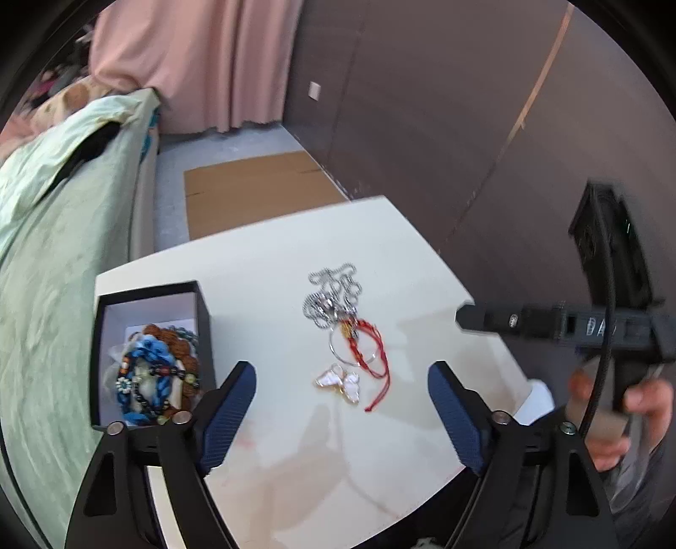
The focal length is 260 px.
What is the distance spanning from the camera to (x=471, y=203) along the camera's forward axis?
0.62 m

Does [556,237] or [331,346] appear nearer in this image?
[331,346]

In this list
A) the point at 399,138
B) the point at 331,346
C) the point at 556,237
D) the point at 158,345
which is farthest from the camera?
the point at 399,138

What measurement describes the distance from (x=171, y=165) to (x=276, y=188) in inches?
26.16

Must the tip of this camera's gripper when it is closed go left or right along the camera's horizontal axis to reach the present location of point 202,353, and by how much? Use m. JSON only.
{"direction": "left", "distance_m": 0.103}

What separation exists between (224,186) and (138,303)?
104.7cm

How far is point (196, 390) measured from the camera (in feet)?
0.59

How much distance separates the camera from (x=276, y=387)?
0.22 metres

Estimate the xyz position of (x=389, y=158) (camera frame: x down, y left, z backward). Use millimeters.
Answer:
(-479, -176, -824)

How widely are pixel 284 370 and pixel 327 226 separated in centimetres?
20.0

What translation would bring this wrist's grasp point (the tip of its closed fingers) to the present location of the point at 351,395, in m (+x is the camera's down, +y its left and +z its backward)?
(0.057, -0.011, -0.092)

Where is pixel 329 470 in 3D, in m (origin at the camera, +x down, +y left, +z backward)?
(0.149, 0.009, -0.183)

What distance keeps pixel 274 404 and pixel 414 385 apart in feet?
0.45

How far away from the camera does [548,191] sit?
16.18 inches

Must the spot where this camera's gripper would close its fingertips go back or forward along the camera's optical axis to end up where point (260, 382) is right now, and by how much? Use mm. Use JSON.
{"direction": "forward", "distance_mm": 85}

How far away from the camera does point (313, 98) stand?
1.08 meters

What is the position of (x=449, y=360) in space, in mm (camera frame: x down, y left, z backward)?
(74, -121, -263)

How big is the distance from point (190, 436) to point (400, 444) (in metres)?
0.20

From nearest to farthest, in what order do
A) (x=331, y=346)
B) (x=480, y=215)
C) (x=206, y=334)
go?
(x=206, y=334) < (x=331, y=346) < (x=480, y=215)

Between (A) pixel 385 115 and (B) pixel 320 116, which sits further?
(B) pixel 320 116

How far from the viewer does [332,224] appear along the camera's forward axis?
1.134 feet

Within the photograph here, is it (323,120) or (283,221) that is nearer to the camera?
(283,221)

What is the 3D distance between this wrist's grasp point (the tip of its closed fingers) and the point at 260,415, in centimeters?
11.9

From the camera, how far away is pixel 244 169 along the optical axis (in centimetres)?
113.1

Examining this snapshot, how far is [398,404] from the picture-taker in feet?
0.75

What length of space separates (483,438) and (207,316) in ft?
0.77

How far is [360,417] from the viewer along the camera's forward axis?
21.6 cm
